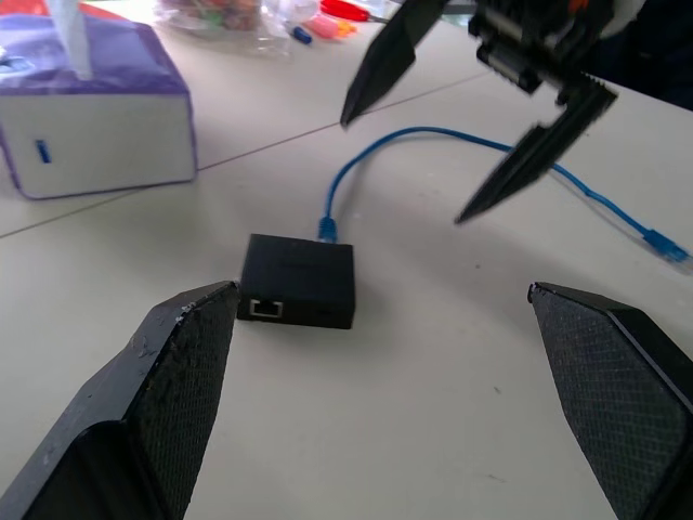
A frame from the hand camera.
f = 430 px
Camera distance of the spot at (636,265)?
10.8 inches
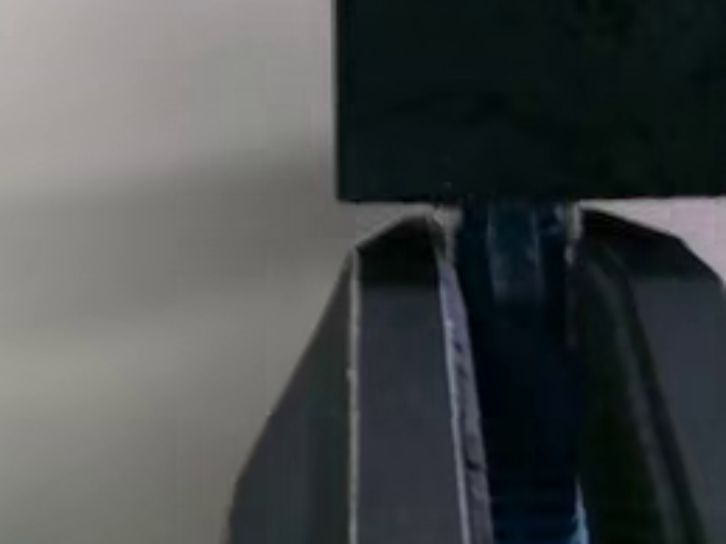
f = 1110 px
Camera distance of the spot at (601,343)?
3.2 inches
